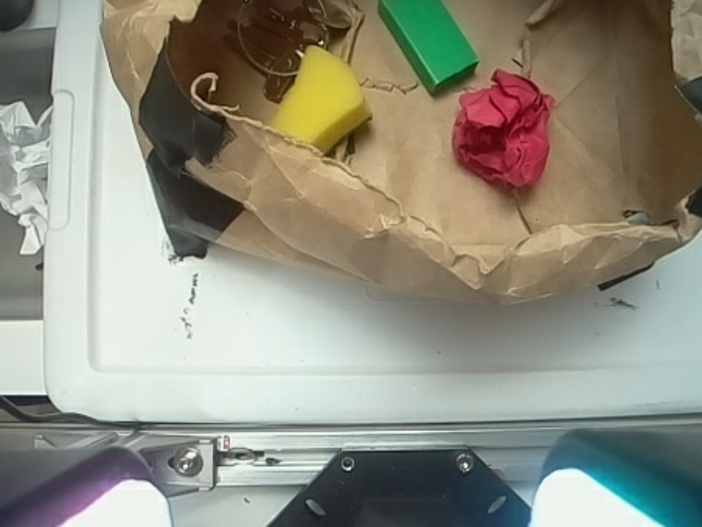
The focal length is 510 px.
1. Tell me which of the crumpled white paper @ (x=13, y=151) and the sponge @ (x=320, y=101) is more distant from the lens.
crumpled white paper
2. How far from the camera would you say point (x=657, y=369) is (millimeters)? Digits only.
283
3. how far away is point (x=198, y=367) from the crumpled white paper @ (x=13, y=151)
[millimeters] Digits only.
185
